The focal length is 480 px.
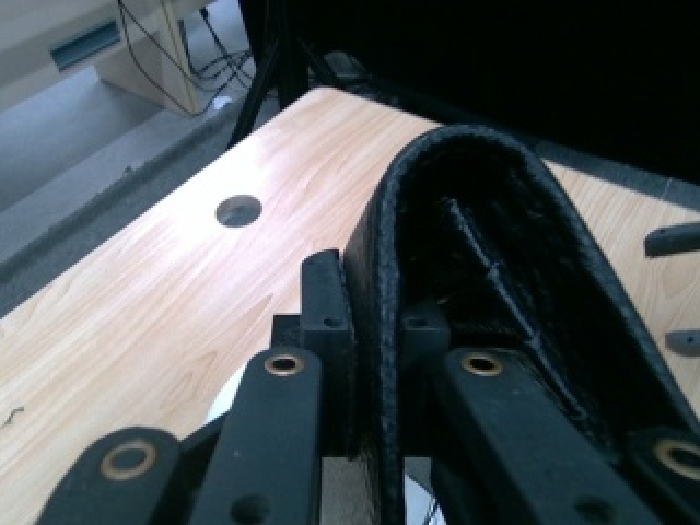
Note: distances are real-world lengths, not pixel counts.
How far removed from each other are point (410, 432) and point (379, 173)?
467 mm

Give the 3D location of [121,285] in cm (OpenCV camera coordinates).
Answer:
(-21.7, 2.2, 43.2)

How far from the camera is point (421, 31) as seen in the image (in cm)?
134.9

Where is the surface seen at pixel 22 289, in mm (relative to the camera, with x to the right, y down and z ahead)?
(-850, 71, 1156)

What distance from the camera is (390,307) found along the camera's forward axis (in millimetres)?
77

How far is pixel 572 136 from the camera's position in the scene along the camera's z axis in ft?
4.062

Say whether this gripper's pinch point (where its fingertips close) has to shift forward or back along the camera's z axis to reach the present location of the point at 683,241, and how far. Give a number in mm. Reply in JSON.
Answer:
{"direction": "forward", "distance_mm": 207}

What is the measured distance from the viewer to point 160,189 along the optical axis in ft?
4.585

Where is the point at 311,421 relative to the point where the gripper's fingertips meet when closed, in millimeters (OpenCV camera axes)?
(-4, 13, -54)

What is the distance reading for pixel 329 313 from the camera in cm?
8.4

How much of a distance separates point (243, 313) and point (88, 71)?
193.7 cm

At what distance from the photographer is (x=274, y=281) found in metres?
0.435

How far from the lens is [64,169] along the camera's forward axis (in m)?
1.459

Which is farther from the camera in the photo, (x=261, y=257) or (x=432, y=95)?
(x=432, y=95)

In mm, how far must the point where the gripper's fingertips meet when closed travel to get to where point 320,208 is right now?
387

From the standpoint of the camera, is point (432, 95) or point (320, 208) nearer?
point (320, 208)

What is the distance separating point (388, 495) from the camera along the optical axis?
0.069 meters

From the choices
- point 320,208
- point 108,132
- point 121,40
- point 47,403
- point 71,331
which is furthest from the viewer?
point 108,132

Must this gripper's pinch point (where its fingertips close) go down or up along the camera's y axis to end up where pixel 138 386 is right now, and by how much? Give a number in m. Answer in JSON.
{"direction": "down", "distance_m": 0.092}

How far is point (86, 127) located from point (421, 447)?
1.866 metres

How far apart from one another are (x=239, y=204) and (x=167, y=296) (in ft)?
0.429

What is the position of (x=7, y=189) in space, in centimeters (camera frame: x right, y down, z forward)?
(-108.2, -23.2, 140.1)

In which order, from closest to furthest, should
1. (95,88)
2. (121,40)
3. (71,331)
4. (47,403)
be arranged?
(47,403), (71,331), (121,40), (95,88)

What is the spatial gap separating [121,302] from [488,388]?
42.0 centimetres

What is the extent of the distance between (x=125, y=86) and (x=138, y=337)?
5.477ft

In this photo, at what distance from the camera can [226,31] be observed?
1837mm
